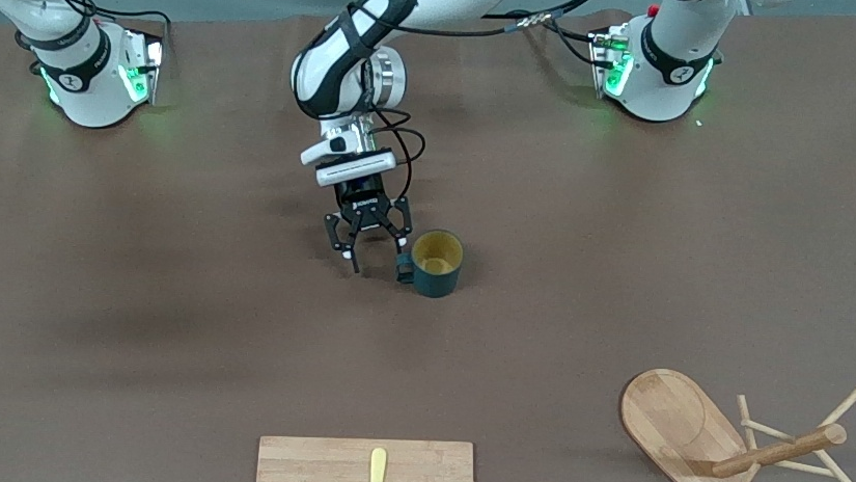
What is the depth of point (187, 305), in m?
1.164
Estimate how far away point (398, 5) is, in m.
0.831
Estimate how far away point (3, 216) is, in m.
1.227
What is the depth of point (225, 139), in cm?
128.1
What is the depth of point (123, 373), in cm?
112.1
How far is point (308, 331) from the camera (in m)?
1.141
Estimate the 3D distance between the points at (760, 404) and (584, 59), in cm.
71.0
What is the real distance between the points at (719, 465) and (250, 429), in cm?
71.6
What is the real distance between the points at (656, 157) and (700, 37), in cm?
21.3
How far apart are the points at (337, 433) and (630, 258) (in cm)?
58.6
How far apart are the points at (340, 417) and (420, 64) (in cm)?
70.3
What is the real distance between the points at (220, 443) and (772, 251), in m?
0.985
